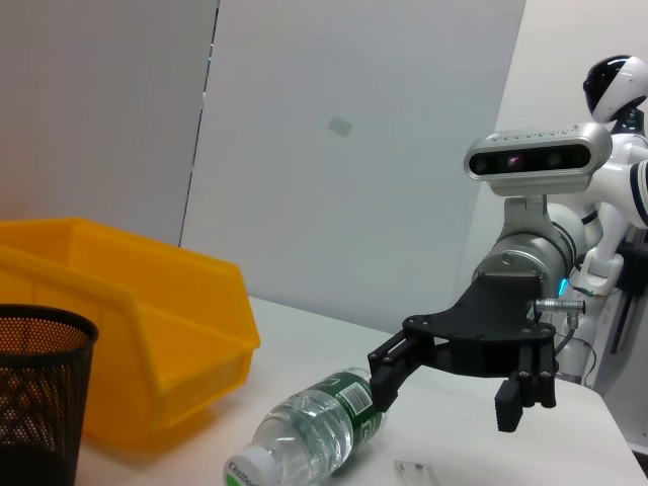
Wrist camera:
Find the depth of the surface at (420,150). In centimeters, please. Approx. 81.9 centimeters
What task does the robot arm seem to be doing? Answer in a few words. Picking up a plastic bottle
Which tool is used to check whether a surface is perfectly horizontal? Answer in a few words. A spirit level
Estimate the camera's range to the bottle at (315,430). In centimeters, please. Approx. 42.0 centimeters
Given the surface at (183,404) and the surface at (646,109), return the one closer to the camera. The surface at (183,404)
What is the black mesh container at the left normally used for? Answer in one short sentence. It is normally used to hold pens and other small desk items.
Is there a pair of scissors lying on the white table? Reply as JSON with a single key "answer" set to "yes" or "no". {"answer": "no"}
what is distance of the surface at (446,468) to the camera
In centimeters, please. Approx. 50.3 centimeters
